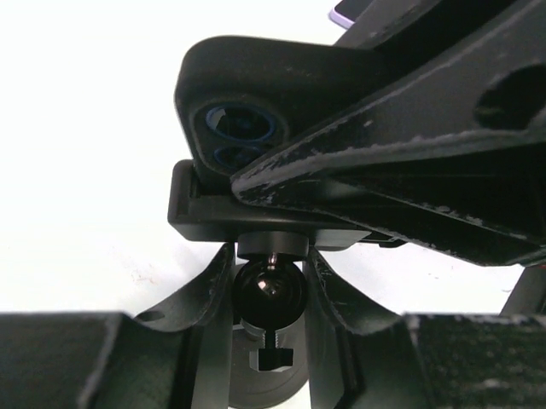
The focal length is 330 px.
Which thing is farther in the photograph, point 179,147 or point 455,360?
point 179,147

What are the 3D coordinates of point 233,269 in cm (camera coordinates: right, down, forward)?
(-1.6, 2.4, 12.7)

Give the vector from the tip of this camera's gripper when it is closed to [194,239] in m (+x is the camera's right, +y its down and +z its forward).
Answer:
(-0.031, -0.005, -0.016)

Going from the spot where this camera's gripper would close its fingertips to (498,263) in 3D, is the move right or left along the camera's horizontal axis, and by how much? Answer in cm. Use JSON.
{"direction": "right", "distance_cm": 6.2}

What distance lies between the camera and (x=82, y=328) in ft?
0.11

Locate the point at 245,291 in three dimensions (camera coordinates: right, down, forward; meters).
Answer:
(-0.009, 0.024, 0.094)

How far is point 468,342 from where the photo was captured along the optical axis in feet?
0.11

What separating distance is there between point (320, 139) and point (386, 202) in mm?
33

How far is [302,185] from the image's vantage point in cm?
8.9

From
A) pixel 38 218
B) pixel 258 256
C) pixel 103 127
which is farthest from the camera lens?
pixel 103 127

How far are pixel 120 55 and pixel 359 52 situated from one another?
411 mm

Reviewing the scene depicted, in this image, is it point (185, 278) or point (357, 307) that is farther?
point (185, 278)

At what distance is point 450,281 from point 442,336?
322 millimetres

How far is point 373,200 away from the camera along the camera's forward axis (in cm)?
9.4

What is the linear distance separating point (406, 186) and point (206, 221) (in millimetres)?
67

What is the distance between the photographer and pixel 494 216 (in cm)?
7.2

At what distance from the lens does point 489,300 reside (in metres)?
0.31

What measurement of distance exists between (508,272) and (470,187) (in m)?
0.32

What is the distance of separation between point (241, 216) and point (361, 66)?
0.07 m

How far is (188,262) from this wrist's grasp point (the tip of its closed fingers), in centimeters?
16.8

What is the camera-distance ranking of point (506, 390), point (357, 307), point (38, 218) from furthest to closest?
point (38, 218), point (357, 307), point (506, 390)

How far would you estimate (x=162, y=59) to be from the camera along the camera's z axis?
1.303ft

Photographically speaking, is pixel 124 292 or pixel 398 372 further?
pixel 124 292

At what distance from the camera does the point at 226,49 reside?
65mm

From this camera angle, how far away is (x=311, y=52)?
0.216 feet

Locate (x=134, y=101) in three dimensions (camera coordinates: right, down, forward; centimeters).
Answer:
(-15.6, -11.7, 36.6)

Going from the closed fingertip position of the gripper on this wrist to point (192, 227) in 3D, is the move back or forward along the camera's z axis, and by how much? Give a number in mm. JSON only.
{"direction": "back", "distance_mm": 31}
